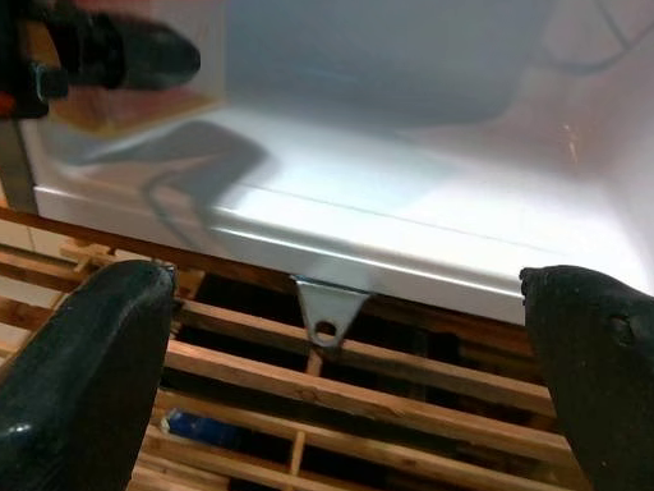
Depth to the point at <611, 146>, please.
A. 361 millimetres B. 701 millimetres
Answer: A.
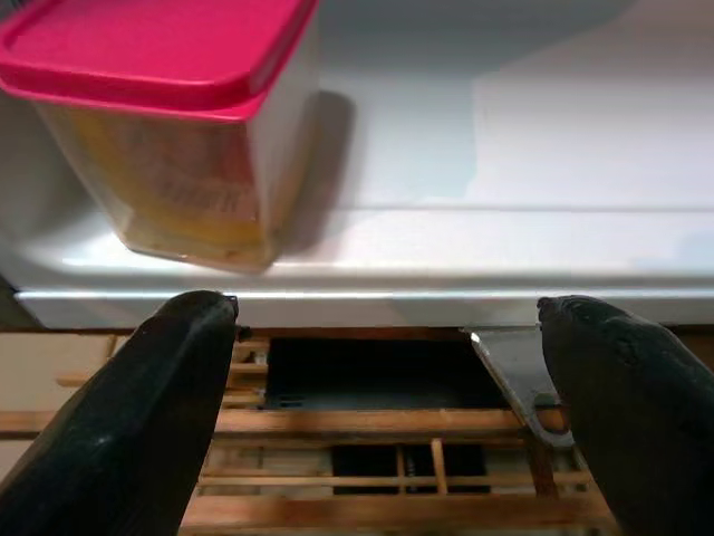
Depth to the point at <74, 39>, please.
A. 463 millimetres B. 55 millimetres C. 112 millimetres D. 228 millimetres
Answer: C.
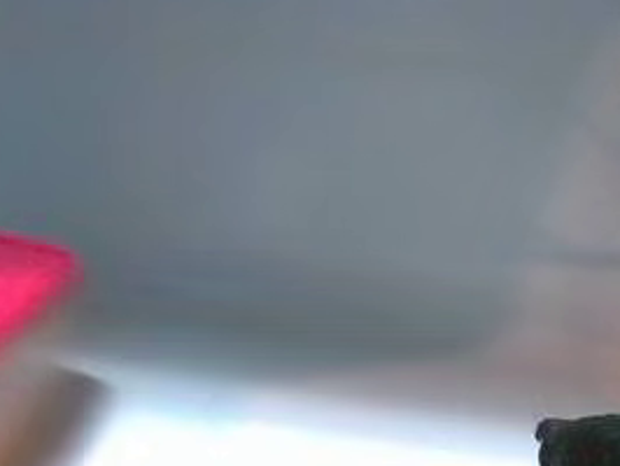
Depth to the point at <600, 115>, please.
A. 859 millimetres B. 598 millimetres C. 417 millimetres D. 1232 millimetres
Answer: C.
